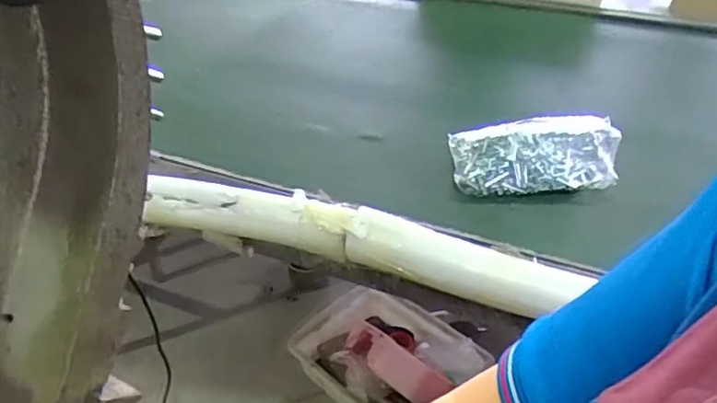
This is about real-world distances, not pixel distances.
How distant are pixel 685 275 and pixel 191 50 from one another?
4.286 ft

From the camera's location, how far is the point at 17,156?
0.620 ft

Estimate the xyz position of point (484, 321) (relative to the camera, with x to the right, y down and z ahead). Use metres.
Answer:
(0.184, 0.176, 0.849)

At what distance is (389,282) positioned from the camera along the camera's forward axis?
2.819 feet

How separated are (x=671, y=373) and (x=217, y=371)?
5.539ft

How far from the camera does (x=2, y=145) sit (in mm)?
183

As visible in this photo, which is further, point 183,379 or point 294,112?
point 183,379

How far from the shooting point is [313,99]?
121.0cm

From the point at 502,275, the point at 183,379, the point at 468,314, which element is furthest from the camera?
the point at 183,379

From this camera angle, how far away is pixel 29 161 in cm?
19.4

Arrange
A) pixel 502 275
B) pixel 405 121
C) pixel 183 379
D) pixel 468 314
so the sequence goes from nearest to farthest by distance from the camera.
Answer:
pixel 502 275 < pixel 468 314 < pixel 405 121 < pixel 183 379

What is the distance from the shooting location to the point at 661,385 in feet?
0.705

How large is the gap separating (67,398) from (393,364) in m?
1.439

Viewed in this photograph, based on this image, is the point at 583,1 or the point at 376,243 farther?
the point at 583,1

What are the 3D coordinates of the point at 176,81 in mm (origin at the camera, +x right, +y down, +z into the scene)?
(-436, -288, 1391)

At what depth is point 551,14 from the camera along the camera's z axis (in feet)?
5.493

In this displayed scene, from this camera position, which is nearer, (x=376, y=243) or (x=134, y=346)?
(x=376, y=243)

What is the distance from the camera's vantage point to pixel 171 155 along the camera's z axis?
3.320ft

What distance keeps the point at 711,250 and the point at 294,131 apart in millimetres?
966

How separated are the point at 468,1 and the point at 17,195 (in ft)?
5.759

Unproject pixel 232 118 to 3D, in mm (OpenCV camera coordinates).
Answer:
(-234, -155, 1079)

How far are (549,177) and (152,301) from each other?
1612mm

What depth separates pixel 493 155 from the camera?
0.944 meters
